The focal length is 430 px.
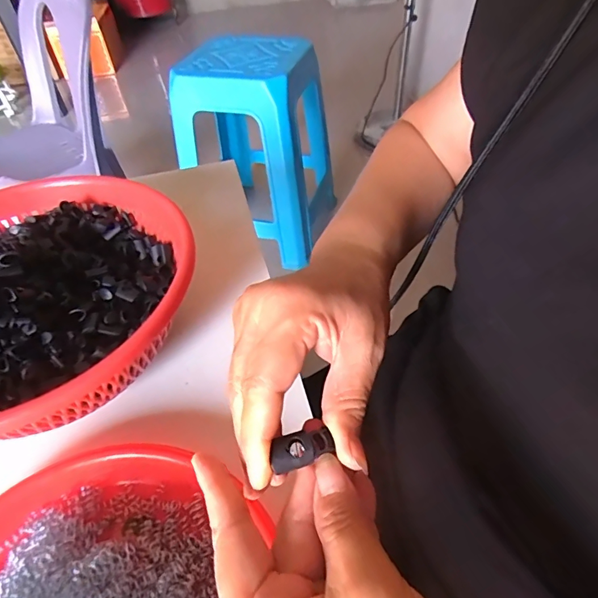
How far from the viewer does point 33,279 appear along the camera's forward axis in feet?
1.102

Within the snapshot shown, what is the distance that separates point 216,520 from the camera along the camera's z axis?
0.567 feet

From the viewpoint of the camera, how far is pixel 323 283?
0.671 feet

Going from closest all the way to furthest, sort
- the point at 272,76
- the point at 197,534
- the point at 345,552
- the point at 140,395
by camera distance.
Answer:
the point at 345,552, the point at 197,534, the point at 140,395, the point at 272,76

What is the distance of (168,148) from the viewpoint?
5.578 ft

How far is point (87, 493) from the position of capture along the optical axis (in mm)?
293

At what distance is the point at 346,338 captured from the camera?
204 millimetres

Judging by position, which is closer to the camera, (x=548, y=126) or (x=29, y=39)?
(x=548, y=126)

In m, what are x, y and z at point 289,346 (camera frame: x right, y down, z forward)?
(-0.004, 0.021, 0.188)

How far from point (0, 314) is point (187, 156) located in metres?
0.822

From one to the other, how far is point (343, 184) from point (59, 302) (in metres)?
1.482

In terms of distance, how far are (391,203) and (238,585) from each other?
0.232 meters

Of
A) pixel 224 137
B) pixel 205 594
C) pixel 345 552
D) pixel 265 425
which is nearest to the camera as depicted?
pixel 345 552

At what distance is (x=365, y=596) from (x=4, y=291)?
1.020ft

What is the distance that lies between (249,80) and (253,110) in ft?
0.193

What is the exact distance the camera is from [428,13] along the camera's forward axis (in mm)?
1483

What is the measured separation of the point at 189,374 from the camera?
365 mm

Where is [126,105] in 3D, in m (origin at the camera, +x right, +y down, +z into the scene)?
(-0.965, -1.087, 2.432)

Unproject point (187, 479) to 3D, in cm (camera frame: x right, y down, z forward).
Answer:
(-7.4, 12.1, 29.0)

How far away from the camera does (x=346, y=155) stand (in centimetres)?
174.0

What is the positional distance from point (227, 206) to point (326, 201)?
2.589ft

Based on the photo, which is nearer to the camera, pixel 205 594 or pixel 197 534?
pixel 205 594

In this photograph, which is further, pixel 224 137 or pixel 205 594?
pixel 224 137
